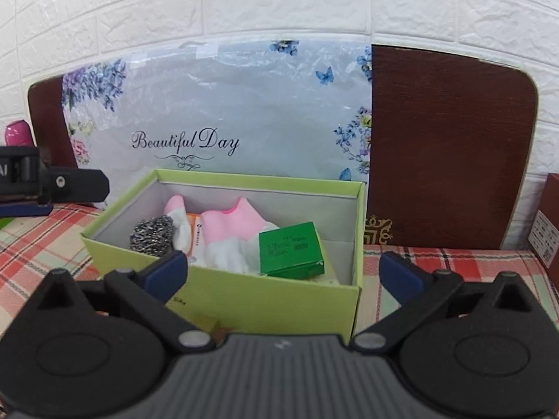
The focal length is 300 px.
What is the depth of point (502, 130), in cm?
27.9
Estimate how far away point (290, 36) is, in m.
0.319
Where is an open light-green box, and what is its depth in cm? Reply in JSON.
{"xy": [273, 294], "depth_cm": 22.0}
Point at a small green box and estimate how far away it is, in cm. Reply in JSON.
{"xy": [291, 249], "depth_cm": 29.5}
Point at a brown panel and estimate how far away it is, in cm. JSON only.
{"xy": [447, 144], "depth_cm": 30.5}
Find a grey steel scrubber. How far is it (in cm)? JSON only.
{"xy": [152, 235], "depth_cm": 30.1}
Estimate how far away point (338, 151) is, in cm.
34.0
